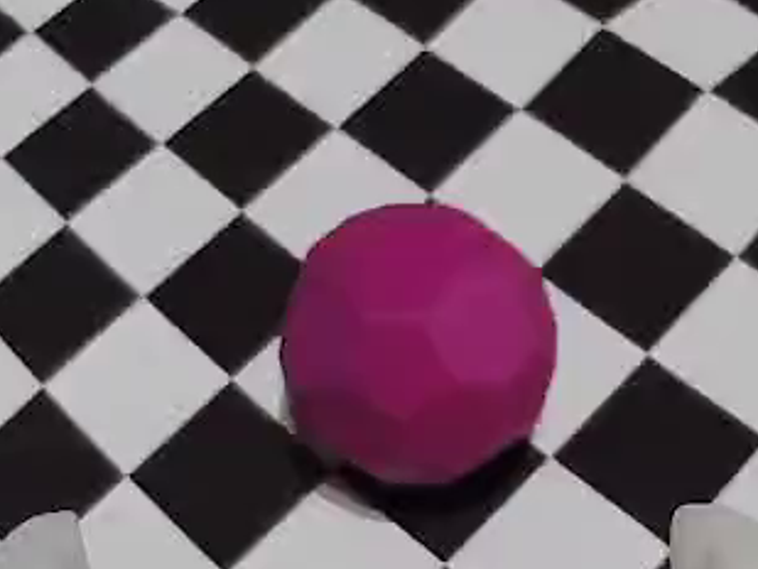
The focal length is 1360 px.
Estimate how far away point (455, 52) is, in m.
0.209
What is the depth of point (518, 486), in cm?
17.2
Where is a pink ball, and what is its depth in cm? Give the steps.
Position in the image: (418, 324)
Endpoints: (419, 204), (419, 484)
Span in pixels = 484 − 204 = 280 px
True span ≈ 3.3 cm
Depth = focal length × true span / span in pixels = 1360 × 3.3 / 280 = 16.0 cm
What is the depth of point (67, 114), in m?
0.206
